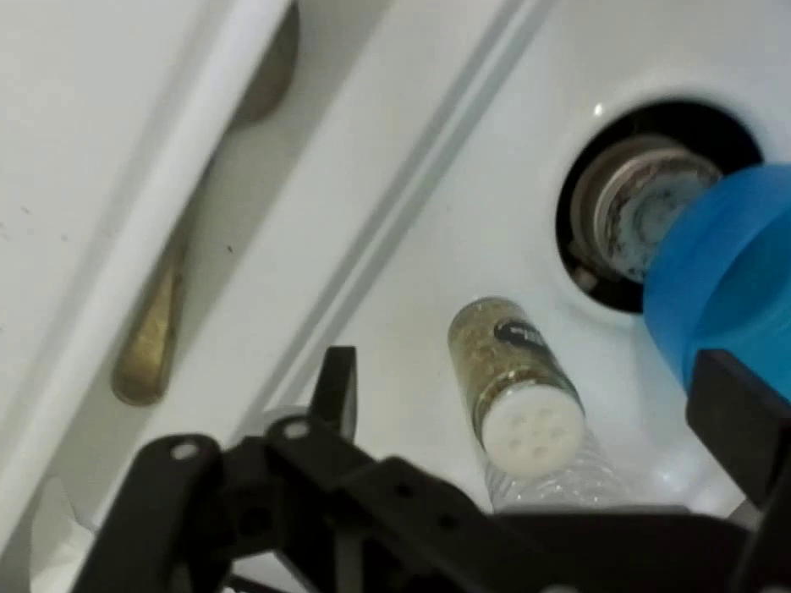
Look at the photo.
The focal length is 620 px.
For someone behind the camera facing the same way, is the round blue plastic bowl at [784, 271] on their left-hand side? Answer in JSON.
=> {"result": "no"}
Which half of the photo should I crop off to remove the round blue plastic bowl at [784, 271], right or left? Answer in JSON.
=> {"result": "right"}
